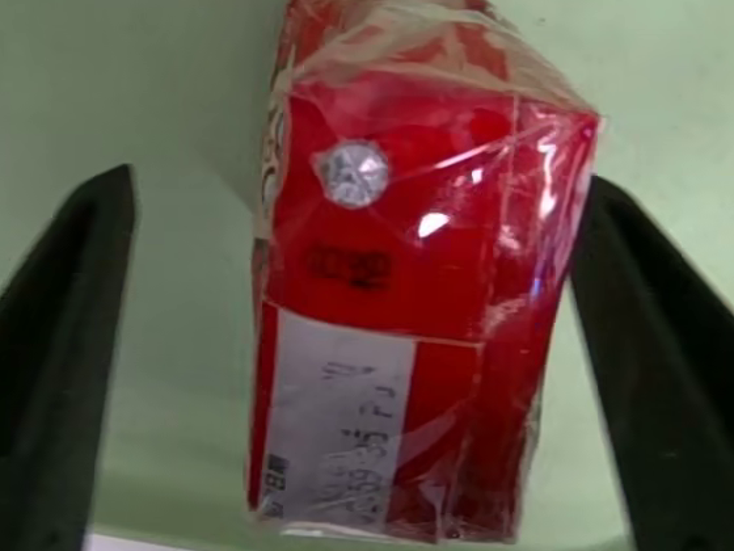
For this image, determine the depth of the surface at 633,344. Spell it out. One hundred four millimetres.
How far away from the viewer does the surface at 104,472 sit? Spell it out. One hundred eighty-eight millimetres.
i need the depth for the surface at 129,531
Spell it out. One hundred eighty-eight millimetres.
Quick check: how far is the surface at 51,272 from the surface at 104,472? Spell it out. One hundred one millimetres.
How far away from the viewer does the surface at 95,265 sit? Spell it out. One hundred one millimetres.
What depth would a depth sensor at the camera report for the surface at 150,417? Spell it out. One hundred eighty-four millimetres.
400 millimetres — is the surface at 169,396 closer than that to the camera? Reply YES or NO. YES.
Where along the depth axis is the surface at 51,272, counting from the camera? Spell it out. Ninety-nine millimetres.
